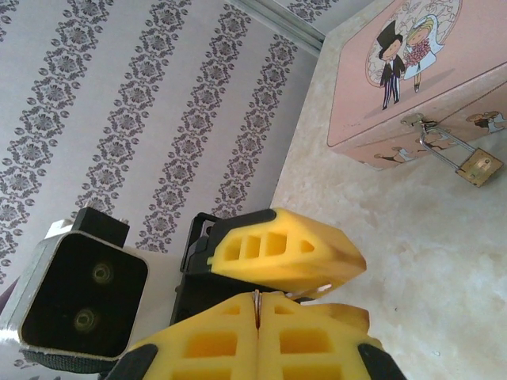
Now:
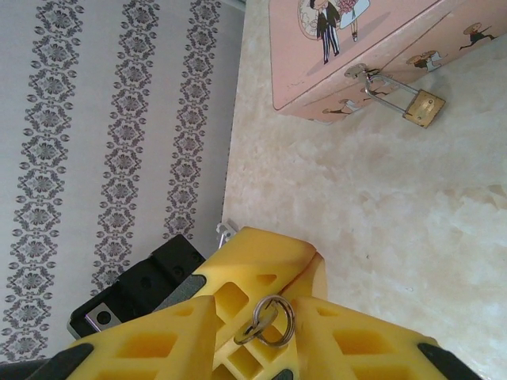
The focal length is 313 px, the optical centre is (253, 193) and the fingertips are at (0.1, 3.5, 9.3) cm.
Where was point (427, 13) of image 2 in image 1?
[492, 73]
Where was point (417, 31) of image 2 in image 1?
[480, 89]
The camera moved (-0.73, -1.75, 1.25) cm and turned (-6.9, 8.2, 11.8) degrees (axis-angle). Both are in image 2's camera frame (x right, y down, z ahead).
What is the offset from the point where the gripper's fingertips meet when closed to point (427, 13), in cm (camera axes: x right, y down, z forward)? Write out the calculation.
Match in image 1: (492, 73)
Lens distortion: small
With the camera's turn undone = (492, 73) rotated by (6.9, -8.2, -11.8) degrees = (408, -1)
Parallax in x = 408 − 427 = -19 px
Pixels from centre = 408 − 253 = 155 px
Depth = (focal length × move right − pixels from centre × move ahead) / parallax = (313 × (-0.73) − 155 × 1.25) / (-19) = (-228.49 − 193.75) / (-19) = -422.24 / (-19) = 22.2 cm
Right of the camera ≈ 12.5 cm
Down from the camera ≈ -12.9 cm
Offset = (right, down, depth) − fingertips = (12.5, -12.9, 22.2) − (0.1, 3.5, 9.3) = (12.4, -16.4, 12.9) cm
If I closed now, would that point be between the fingertips? no
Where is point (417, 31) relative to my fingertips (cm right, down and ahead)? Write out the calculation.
Match in image 1: (480, 89)
Lens distortion: small
With the camera's turn undone = (480, 89) rotated by (6.9, -8.2, -11.8) degrees = (400, 17)
Parallax in x = 400 − 417 = -17 px
Pixels from centre = 400 − 253 = 147 px
Depth = (focal length × move right − pixels from centre × move ahead) / parallax = (313 × (-0.73) − 147 × 1.25) / (-17) = (-228.49 − 183.75) / (-17) = -412.24 / (-17) = 24.2 cm
Right of the camera ≈ 12.9 cm
Down from the camera ≈ -12.7 cm
Offset = (right, down, depth) − fingertips = (12.9, -12.7, 24.2) − (0.1, 3.5, 9.3) = (12.8, -16.2, 14.9) cm
If I closed now, would that point be between the fingertips? no
